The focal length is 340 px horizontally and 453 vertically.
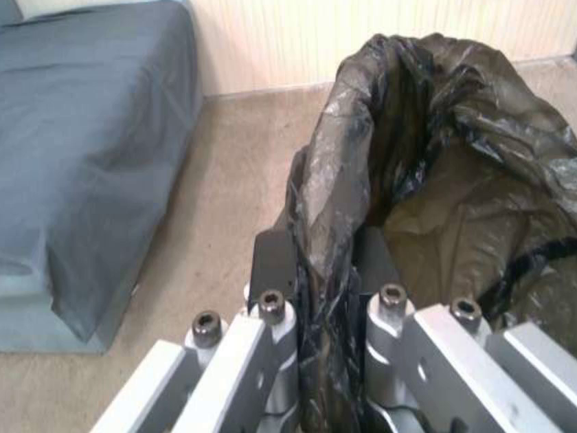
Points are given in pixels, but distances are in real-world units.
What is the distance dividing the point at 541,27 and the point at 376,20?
49.9cm

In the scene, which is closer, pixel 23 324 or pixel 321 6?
pixel 23 324

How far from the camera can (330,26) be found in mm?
1078

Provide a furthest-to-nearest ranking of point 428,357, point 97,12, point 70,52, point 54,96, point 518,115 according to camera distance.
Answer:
point 97,12
point 70,52
point 54,96
point 518,115
point 428,357

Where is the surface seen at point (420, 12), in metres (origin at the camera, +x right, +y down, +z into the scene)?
(0.405, -0.470, 1.031)

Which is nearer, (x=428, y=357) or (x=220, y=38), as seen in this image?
(x=428, y=357)

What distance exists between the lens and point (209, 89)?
123.8 centimetres

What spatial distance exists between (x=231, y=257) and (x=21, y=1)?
3.331 feet

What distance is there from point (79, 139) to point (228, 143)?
0.53m

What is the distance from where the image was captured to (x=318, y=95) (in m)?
1.16

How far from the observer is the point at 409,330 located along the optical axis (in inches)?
3.42

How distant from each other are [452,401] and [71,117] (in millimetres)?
704

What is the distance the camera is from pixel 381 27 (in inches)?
42.08

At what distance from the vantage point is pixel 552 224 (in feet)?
0.54

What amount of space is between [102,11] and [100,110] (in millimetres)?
542

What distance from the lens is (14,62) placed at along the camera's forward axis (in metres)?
0.81

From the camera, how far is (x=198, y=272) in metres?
0.78

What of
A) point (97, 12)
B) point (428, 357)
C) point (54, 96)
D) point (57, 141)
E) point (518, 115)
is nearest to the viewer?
point (428, 357)

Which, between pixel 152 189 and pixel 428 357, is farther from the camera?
pixel 152 189

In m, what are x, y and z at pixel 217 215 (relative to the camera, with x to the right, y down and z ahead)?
(-0.185, -0.002, 0.877)

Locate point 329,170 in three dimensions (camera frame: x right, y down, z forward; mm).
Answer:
(14, -12, 119)

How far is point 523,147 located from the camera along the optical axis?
6.48 inches

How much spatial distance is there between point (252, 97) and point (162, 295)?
65.8 cm
